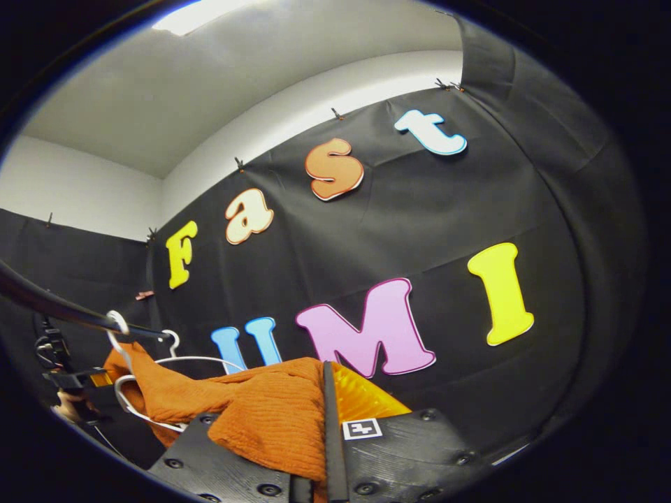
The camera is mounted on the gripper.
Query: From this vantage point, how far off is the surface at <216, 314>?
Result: 734mm
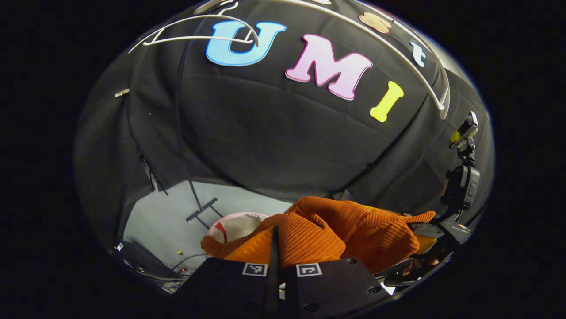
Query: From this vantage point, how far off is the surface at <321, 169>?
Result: 896mm
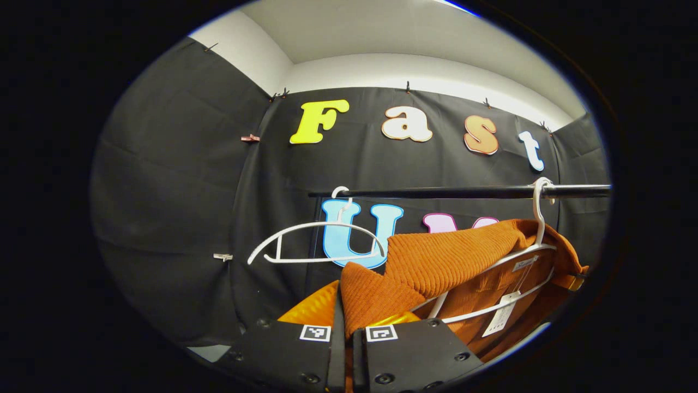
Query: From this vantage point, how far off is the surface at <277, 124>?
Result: 903mm
